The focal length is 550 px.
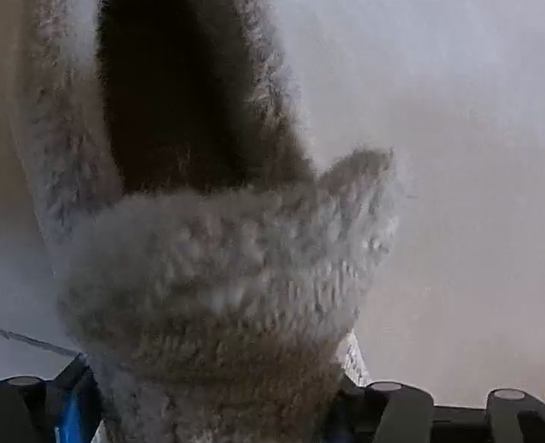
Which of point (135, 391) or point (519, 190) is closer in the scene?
point (135, 391)

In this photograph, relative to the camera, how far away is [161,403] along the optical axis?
0.281ft

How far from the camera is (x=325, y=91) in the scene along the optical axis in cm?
19.4

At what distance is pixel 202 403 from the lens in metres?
0.085

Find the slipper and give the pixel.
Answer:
[181, 179]

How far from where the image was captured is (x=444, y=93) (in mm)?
210

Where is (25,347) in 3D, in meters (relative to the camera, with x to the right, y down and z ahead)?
(-0.077, 0.040, 0.155)

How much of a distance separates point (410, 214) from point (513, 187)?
0.055 metres

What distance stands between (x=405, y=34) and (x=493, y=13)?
0.057 m

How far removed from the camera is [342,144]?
7.61 inches

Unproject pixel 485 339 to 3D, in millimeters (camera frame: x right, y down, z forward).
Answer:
(86, 47, 202)

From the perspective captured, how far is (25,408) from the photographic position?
78mm

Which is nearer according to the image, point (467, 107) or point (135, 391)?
point (135, 391)

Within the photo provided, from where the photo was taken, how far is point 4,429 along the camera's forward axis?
0.232 feet

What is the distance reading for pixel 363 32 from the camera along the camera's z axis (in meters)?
0.203

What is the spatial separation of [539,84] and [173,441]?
226 mm

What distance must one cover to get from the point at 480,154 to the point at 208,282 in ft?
0.556

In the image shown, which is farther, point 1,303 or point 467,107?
point 467,107
